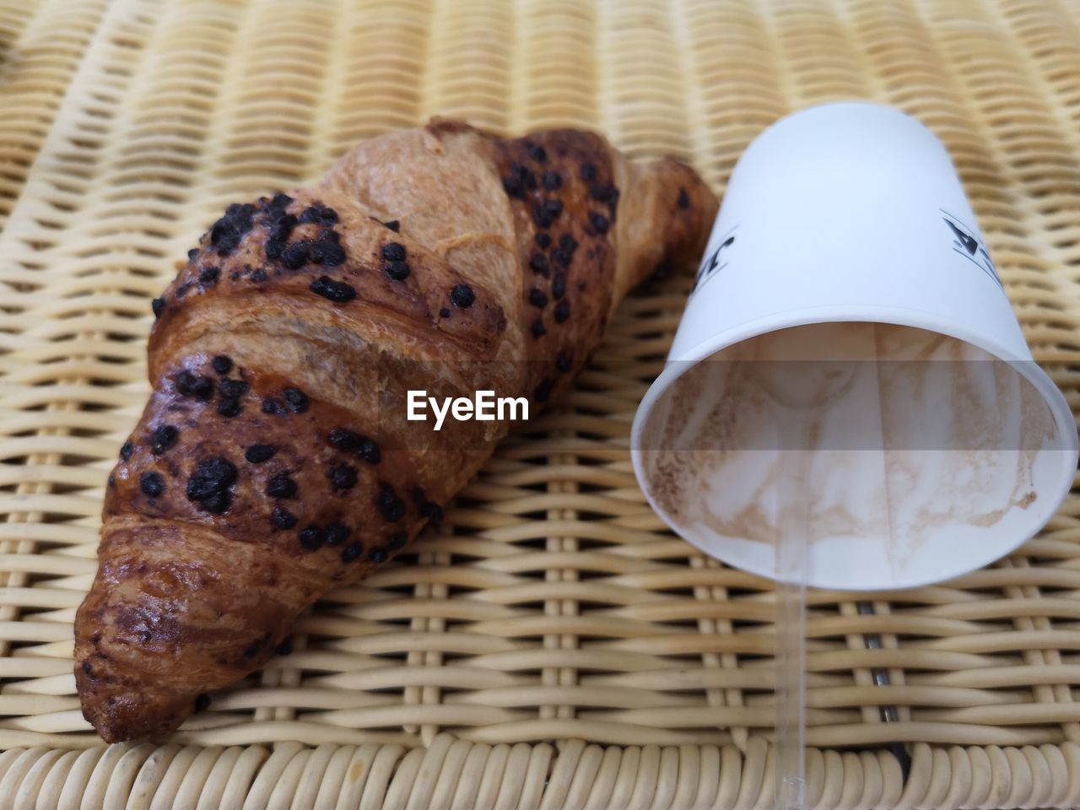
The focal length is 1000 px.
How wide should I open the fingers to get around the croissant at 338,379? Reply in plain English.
A grasp on the croissant at 338,379 requires a jaw opening of about 0.065 meters.
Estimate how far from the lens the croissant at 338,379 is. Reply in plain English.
In camera coordinates, the croissant at 338,379 has a depth of 0.181 meters.
